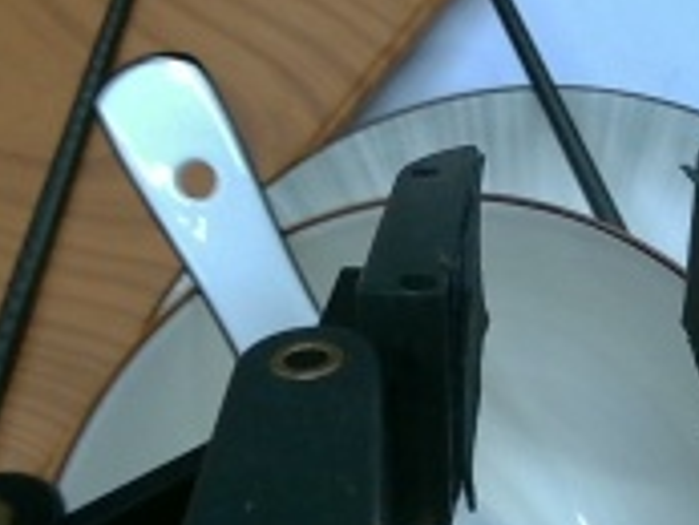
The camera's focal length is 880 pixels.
### Please report the distance between the lens and the bowl near (567, 510).
Approximately 169 millimetres.

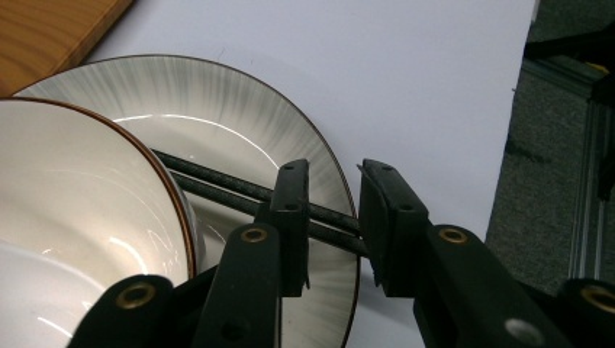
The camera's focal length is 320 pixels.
### Please report the distance between the lens and the white bowl near (65, 218).
Approximately 122 millimetres.

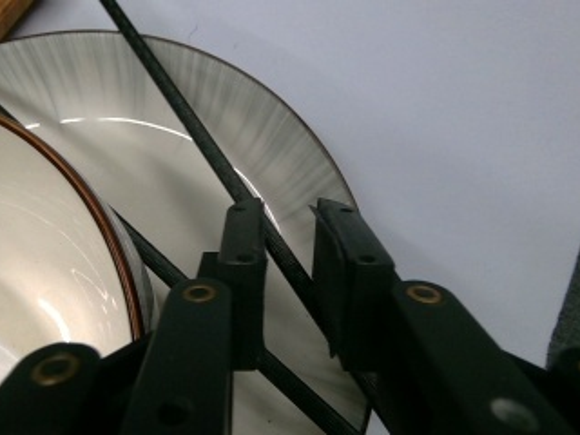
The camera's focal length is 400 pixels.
### Please report the distance between the lens and the point at (502, 294).
Approximately 152 millimetres.

